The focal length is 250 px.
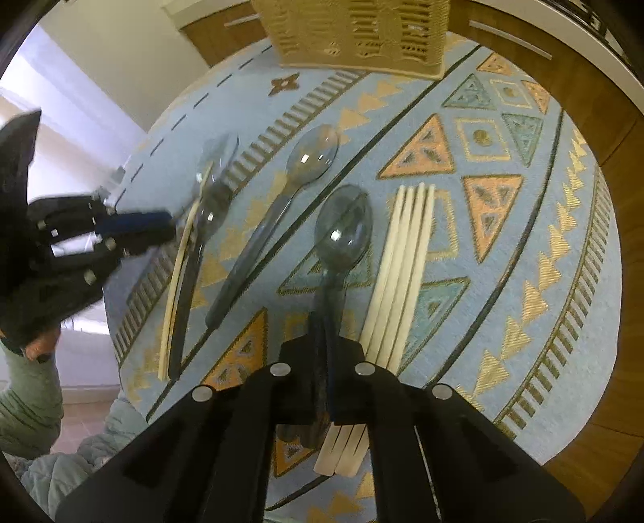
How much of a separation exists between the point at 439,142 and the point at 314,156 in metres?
0.098

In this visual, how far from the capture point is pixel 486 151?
14.8cm

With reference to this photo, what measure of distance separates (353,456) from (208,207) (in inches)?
8.51

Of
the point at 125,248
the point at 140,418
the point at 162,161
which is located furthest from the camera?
the point at 162,161

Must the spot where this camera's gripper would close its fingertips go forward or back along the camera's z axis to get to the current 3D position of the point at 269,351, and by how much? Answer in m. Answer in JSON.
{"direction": "forward", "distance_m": 0.022}

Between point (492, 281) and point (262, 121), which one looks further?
point (262, 121)

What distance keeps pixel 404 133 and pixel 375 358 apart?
0.163 m

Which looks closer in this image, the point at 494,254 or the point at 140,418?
the point at 494,254

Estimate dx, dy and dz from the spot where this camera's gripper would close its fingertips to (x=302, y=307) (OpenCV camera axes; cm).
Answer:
(-1.2, -0.8, 2.3)

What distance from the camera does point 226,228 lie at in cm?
18.0

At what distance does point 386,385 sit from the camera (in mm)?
72

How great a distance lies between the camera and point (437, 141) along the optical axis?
0.159 metres

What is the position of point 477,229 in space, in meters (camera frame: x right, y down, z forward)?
(0.104, -0.022, 0.139)

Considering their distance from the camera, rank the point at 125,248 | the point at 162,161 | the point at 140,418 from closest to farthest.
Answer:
the point at 125,248, the point at 140,418, the point at 162,161

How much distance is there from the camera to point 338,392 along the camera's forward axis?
0.241ft

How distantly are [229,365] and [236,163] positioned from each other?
0.536ft

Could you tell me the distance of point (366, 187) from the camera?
0.532ft

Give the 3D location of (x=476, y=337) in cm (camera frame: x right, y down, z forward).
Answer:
(9.5, 4.6, 12.4)

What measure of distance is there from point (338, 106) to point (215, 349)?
0.223 m

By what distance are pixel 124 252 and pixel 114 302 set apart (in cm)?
13.3

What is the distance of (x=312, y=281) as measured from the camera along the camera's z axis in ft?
0.510

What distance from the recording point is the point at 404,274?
0.141 metres

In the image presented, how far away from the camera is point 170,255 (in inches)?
7.43

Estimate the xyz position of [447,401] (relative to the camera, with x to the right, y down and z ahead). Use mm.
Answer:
(41, 45, 62)

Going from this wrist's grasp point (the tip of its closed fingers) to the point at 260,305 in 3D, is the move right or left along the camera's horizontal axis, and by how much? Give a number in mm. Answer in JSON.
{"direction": "left", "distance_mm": 41}

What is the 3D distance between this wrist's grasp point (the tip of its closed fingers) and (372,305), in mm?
34

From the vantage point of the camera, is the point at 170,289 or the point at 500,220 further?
the point at 170,289
